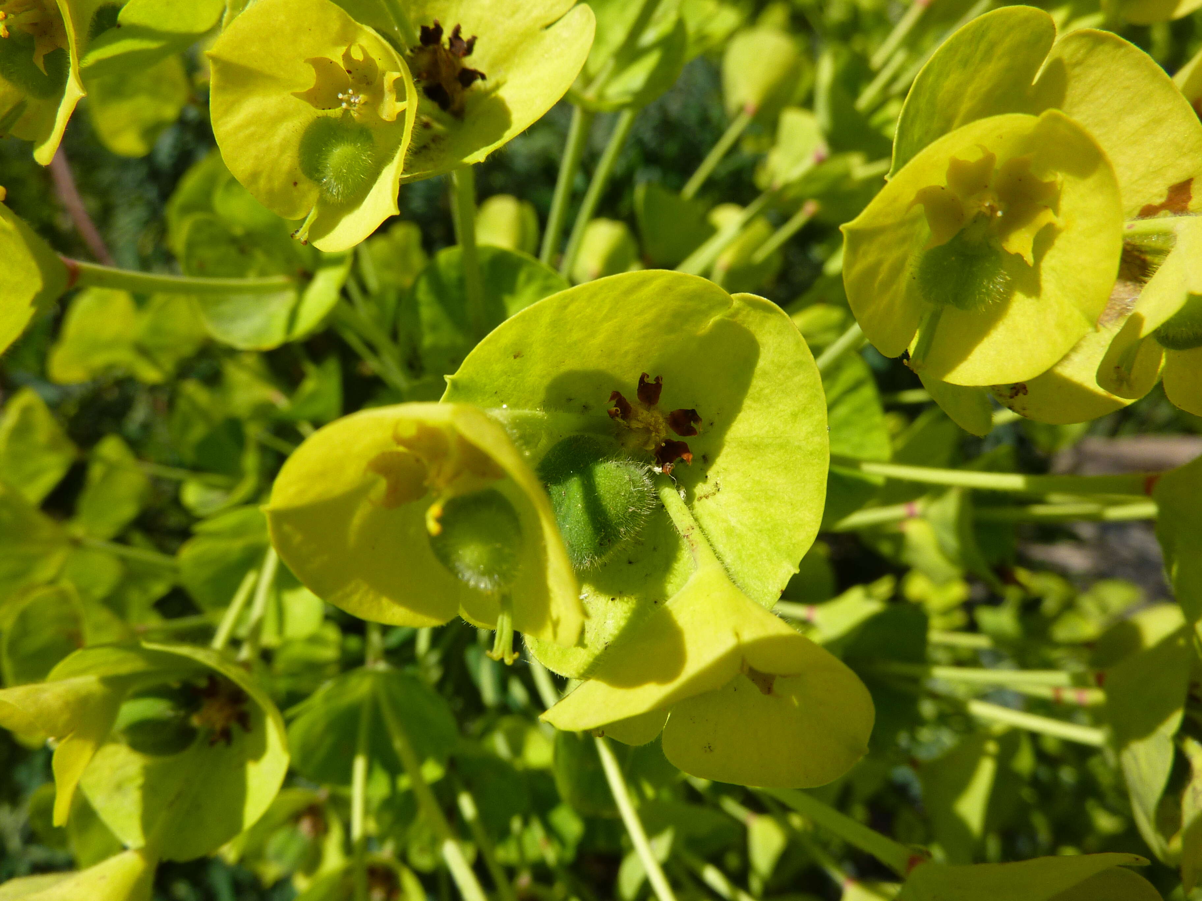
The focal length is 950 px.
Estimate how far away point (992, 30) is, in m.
0.043
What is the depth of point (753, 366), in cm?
4.6
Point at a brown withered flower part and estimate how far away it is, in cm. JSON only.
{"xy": [654, 423], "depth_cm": 4.8}
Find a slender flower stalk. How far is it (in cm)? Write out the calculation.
Pixel: (168, 281)
Opposite edges: (68, 272), (293, 286)
Apparent size = √((293 − 68)² + (286 − 272)²) = 225 px
Physical size ≈ 1.3 cm
Depth = focal length × physical size ÷ apparent size = 950 × 1.3 ÷ 225 = 5.5 cm
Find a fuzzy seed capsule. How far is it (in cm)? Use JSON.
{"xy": [595, 498], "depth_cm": 4.4}
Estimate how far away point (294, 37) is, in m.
0.046
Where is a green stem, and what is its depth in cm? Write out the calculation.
Pixel: (1001, 478)
Opposite edges: (831, 464), (1143, 488)
Apparent size = √((1143 − 831)² + (488 − 464)²) = 313 px
Physical size ≈ 1.9 cm
Depth = focal length × physical size ÷ apparent size = 950 × 1.9 ÷ 313 = 5.8 cm
